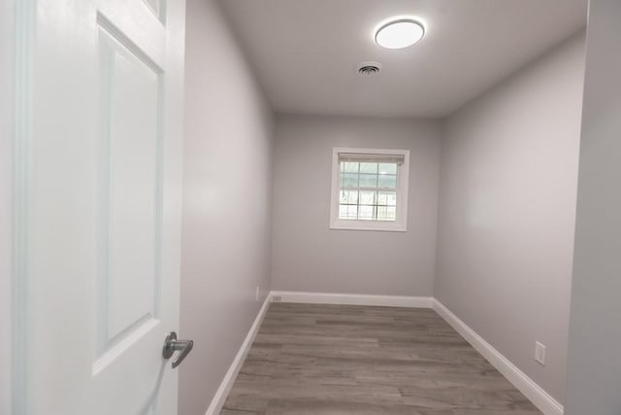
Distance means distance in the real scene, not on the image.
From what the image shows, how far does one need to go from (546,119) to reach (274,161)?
8.57ft

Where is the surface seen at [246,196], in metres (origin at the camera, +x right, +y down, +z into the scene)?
(-0.51, -0.09, 2.25)

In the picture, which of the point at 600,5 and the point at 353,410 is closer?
the point at 600,5

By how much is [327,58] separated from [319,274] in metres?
2.46

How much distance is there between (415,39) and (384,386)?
92.9 inches

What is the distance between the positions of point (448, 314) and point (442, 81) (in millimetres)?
2408

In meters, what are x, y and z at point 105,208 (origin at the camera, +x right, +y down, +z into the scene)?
(-0.38, 0.00, 0.52)

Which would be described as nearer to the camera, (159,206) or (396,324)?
(159,206)

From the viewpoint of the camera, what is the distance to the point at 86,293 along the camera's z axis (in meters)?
0.47

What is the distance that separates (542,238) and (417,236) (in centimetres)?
166

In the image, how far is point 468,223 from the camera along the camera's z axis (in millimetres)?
2793

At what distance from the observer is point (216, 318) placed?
159 centimetres

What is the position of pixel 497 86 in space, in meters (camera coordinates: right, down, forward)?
(1.61, -1.04, 2.40)

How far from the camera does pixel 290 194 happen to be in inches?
139

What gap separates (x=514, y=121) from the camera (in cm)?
216

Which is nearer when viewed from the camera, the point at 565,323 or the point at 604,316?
the point at 604,316

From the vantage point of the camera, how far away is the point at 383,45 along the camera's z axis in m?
1.85

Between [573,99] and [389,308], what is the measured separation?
2.67 m

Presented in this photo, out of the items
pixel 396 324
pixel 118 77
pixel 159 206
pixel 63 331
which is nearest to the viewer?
pixel 63 331

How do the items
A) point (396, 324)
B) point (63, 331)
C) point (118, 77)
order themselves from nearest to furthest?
1. point (63, 331)
2. point (118, 77)
3. point (396, 324)

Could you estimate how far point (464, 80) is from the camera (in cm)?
238

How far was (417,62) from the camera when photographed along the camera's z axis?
2113 mm

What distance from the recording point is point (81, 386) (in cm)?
45
